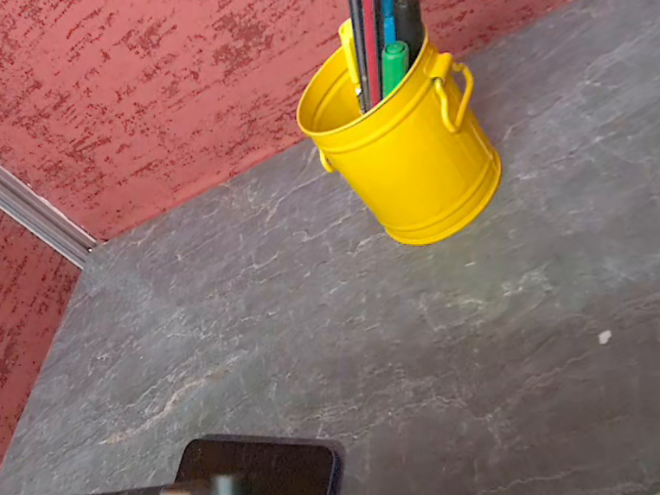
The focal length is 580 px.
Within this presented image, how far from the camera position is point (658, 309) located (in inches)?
12.85

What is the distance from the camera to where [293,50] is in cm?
58.5

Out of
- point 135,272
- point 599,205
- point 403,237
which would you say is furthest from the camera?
point 135,272

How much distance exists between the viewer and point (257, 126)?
2.170ft

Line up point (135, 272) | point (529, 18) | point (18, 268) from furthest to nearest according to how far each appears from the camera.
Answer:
point (18, 268) → point (135, 272) → point (529, 18)

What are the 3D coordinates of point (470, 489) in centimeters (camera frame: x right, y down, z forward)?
(7.2, 12.1, 32.0)

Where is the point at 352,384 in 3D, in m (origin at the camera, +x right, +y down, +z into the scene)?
(0.013, 0.089, 0.407)

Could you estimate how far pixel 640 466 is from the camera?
28.7 cm

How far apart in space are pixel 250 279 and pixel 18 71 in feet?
1.206

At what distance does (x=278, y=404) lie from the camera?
1.426 feet

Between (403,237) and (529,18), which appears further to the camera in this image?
(529,18)

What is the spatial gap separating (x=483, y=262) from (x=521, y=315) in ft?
0.158

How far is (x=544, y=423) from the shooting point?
32.1 cm

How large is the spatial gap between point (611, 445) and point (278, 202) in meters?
0.372

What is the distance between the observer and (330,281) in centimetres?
48.0

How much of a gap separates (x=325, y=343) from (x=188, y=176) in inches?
14.61

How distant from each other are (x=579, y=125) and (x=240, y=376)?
295 mm

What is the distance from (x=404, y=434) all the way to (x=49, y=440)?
17.50 inches

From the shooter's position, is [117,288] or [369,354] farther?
[117,288]

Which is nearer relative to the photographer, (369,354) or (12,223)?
(369,354)

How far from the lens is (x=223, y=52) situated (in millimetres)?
594

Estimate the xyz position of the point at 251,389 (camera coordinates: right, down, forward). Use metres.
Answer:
(-0.066, 0.108, 0.462)

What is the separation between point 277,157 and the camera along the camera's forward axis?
645 millimetres
